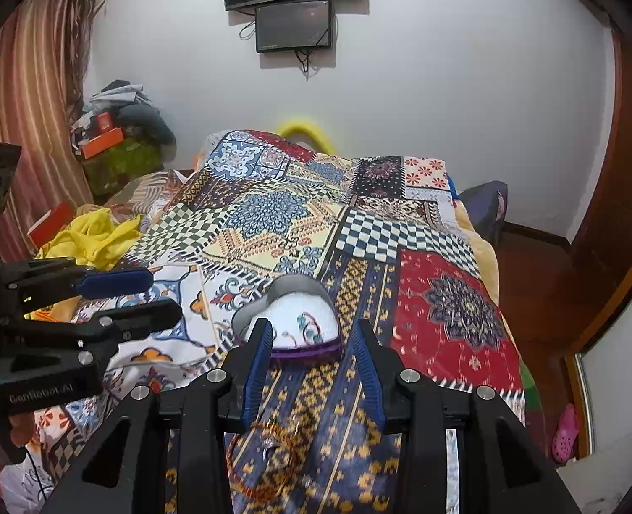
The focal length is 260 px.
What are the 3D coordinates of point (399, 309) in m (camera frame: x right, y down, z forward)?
(0.088, 0.055, 0.259)

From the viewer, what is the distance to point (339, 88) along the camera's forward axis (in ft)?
3.753

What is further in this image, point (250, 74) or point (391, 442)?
point (250, 74)

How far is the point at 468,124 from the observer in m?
1.094

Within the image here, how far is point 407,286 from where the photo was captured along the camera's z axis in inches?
11.13

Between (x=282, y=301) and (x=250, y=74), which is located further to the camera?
(x=250, y=74)

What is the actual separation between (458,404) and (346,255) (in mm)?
278

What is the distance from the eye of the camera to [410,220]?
0.534 metres

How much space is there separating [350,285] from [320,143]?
123.3 centimetres

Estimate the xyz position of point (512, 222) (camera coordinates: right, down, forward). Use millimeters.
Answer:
(1332, -241, 1378)

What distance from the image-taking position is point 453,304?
0.259 metres

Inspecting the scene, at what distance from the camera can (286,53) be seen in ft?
3.446

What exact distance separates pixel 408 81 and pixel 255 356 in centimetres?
142.1

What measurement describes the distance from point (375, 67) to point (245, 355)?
1.410 m

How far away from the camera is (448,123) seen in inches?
44.26

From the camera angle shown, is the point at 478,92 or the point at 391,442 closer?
the point at 391,442

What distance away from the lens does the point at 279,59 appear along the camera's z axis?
1077 mm

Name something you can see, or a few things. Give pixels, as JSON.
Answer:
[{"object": "thin orange-gold necklace", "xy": [271, 460]}]
